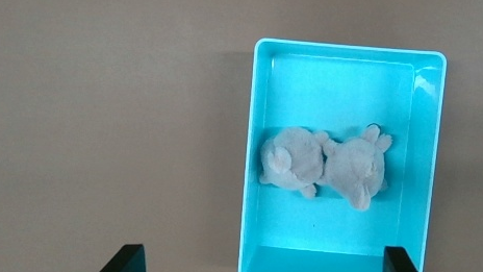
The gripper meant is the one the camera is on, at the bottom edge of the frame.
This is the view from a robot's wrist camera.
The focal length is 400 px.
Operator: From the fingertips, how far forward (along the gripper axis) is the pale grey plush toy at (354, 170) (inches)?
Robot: approx. 15.0 in
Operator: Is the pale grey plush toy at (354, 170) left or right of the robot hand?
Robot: right
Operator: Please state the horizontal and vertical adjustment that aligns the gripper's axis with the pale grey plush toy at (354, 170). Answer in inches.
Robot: 3.8 in to the right, 1.7 in down
